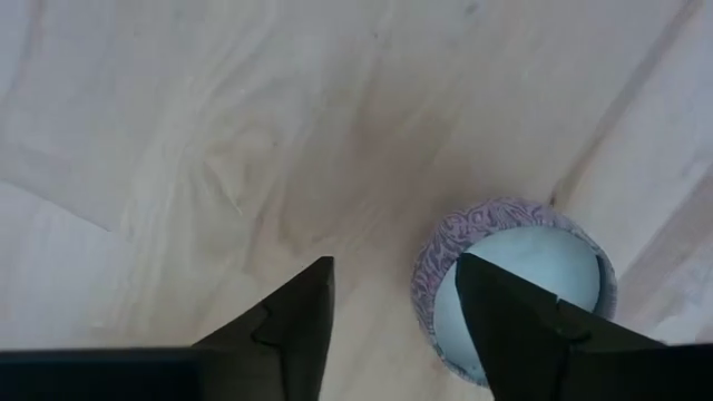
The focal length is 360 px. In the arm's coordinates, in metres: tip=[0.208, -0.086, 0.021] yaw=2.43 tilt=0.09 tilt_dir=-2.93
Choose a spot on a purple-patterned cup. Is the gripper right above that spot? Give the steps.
Purple-patterned cup: at (544, 262)
Going straight down, the gripper lands at: (380, 229)
Offset right in the image ≈ 0.051 m
Offset up in the image ≈ -0.002 m
Image right, in the arm's axes = (cos(yaw), sin(yaw)) = (cos(2.43), sin(2.43)) = (-0.757, 0.653)
Image up, in the arm's axes = (-sin(yaw), cos(yaw)) = (-0.653, -0.757)
Move = offset right × image right + offset up × image up = 0.051 × (-0.757, 0.653) + (-0.002) × (-0.653, -0.757) = (-0.037, 0.035) m
Target = tip + move = (0.208, -0.086) + (-0.037, 0.035) = (0.171, -0.051) m
Distance to move = √((-0.037)² + 0.035²) = 0.051 m
Lined up (within 0.02 m)? 0.051 ≥ 0.02, so no
